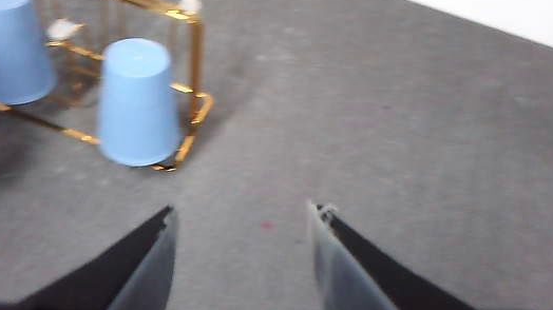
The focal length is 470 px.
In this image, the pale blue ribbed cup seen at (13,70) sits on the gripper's left.
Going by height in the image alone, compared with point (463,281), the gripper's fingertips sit higher.
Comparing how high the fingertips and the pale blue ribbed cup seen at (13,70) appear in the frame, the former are lower.
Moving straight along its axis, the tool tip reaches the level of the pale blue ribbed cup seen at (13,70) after 35.0cm.
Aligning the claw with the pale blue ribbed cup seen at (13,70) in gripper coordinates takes 23.3cm to the left and 4.5cm down.
